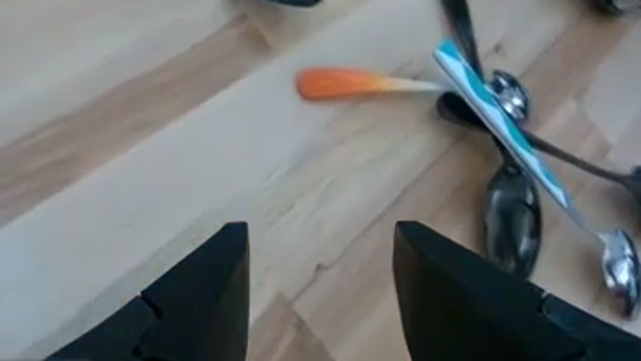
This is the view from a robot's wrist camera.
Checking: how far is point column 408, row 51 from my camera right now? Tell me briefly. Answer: Point column 408, row 51 sits 35.3 cm from the camera.
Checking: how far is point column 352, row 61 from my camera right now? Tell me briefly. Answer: Point column 352, row 61 sits 33.0 cm from the camera.
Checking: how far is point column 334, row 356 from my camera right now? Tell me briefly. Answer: Point column 334, row 356 sits 26.6 cm from the camera.
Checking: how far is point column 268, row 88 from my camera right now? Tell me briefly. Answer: Point column 268, row 88 sits 29.7 cm from the camera.
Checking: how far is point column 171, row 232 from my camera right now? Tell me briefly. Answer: Point column 171, row 232 sits 24.8 cm from the camera.
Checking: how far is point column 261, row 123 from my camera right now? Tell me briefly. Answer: Point column 261, row 123 sits 28.8 cm from the camera.
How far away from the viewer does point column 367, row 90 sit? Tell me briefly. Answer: From the viewpoint of this photo, point column 367, row 90 is 31.9 cm away.
